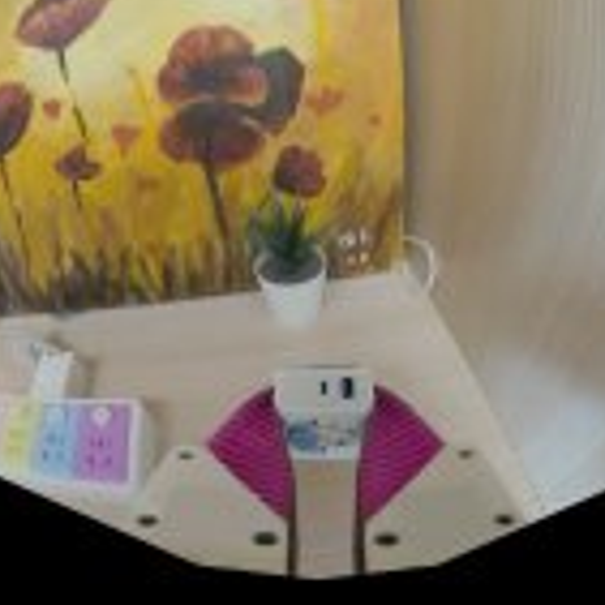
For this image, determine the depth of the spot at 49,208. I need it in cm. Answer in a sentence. From where the picture was taken, the spot at 49,208 is about 28.3 cm away.
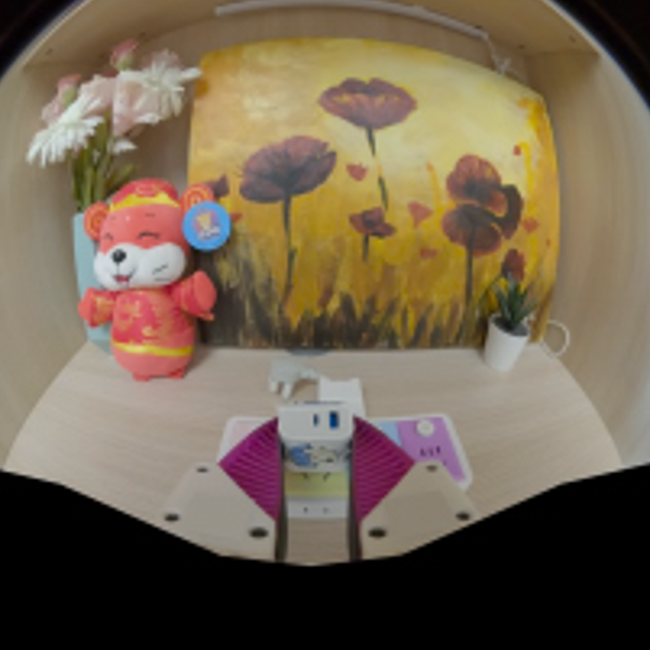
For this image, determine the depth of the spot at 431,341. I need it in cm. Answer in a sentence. From where the picture was taken, the spot at 431,341 is about 33.8 cm away.
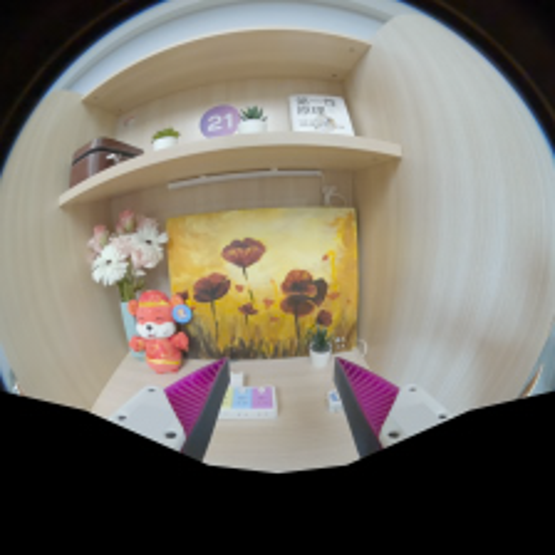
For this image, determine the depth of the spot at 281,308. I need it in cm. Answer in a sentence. From where the picture was taken, the spot at 281,308 is about 54.6 cm away.
